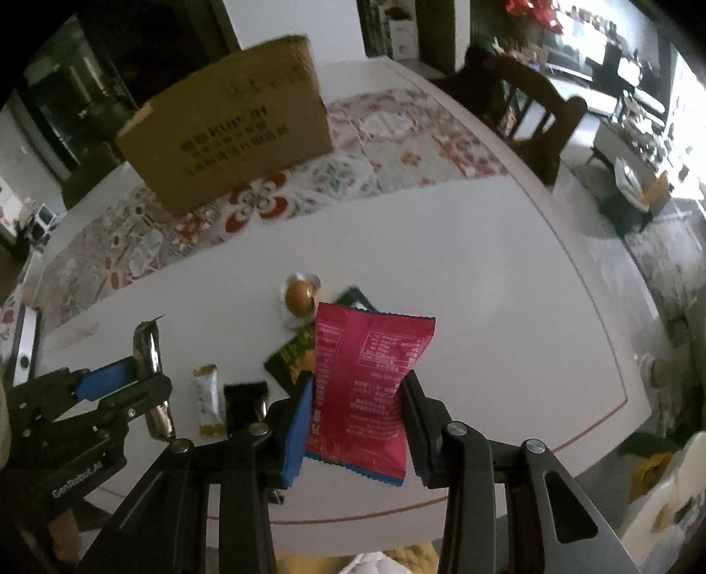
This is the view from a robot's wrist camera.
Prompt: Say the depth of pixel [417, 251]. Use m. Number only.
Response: 0.217

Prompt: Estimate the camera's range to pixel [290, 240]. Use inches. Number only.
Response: 9.5

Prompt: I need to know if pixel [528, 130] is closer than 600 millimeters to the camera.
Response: Yes

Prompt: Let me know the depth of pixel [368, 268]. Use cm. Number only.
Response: 21.6

